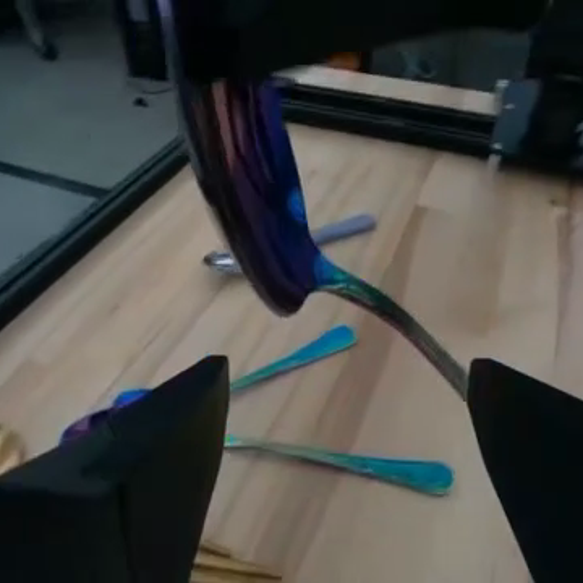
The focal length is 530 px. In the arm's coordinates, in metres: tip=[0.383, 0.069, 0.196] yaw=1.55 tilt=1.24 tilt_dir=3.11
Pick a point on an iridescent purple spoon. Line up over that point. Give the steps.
Iridescent purple spoon: pixel (263, 212)
Going straight down, the gripper lands: below the picture
Gap right in the picture ≈ -0.019 m
Gap up in the picture ≈ 0.017 m
Picture right, in the arm's axes = (cos(yaw), sin(yaw)) = (cos(1.55), sin(1.55)) = (0.021, 1.000)
Picture up, in the arm's axes = (-sin(yaw), cos(yaw)) = (-1.000, 0.021)
Move = gap right × picture right + gap up × picture up = -0.019 × (0.021, 1.000) + 0.017 × (-1.000, 0.021) = (-0.017, -0.019) m
New position = tip + move = (0.383, 0.069) + (-0.017, -0.019) = (0.366, 0.050) m
Distance to move = √((-0.017)² + (-0.019)²) = 0.025 m
Lined up before moving (within 0.02 m)? 0.025 ≥ 0.02, so no
